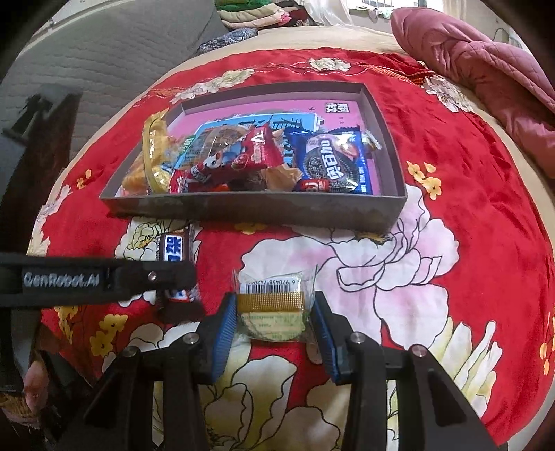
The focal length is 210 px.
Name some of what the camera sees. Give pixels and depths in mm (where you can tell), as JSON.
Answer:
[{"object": "red bedspread", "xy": [450, 173], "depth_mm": 161}, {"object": "grey box", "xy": [256, 209], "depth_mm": 151}, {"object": "clear biscuit packet", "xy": [273, 301]}]

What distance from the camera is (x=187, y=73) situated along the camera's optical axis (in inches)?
18.63

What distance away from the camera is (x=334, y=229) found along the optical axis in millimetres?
152

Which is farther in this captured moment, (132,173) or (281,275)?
(132,173)

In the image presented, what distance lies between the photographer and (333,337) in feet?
0.258

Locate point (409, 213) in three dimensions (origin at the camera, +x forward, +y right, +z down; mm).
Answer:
(145, 107, -24)

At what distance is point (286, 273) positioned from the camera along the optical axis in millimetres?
142

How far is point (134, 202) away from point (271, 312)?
0.169 metres

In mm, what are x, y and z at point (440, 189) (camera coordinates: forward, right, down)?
(153, 157, -51)

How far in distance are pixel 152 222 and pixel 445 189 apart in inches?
11.46

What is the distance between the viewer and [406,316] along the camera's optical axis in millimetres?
105

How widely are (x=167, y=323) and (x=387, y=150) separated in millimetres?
224

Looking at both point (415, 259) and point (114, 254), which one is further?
point (114, 254)

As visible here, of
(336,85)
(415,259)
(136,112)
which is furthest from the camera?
(136,112)

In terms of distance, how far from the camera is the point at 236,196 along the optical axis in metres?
0.142

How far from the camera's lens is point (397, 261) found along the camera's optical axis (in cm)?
12.7

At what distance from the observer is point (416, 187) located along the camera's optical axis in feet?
0.513

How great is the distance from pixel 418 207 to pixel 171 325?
0.213m
